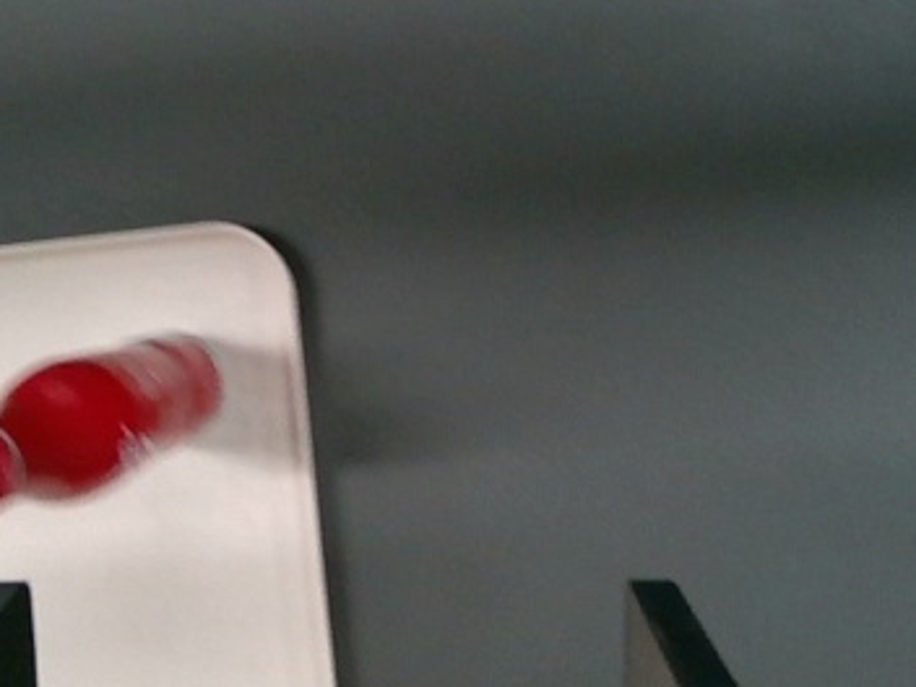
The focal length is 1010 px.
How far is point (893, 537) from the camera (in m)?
0.426
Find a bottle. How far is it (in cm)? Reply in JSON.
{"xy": [84, 417], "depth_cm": 34.1}
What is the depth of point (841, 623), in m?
0.429
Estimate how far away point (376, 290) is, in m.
0.453
